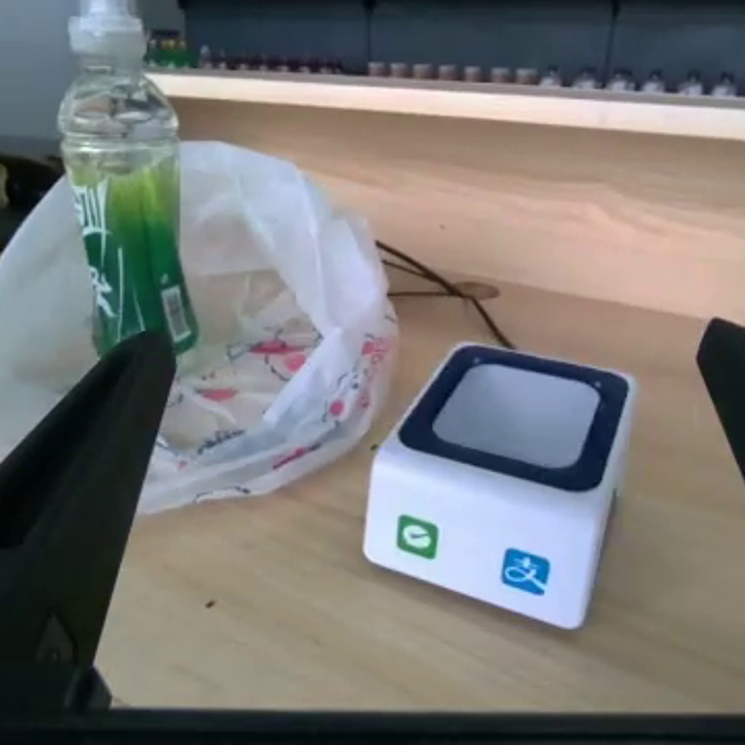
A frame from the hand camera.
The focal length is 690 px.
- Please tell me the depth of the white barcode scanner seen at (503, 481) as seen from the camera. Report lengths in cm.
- Approximately 27.4 centimetres.
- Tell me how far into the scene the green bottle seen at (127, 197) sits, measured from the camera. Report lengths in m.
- I'd say 0.408 metres.
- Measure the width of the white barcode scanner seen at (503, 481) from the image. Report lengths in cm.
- Just about 9.7 centimetres.
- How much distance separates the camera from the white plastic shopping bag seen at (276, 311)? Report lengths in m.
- The camera is 0.545 metres from the white plastic shopping bag seen at (276, 311).
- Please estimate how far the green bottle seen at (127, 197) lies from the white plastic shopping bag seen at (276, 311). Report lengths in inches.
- 6.4 inches
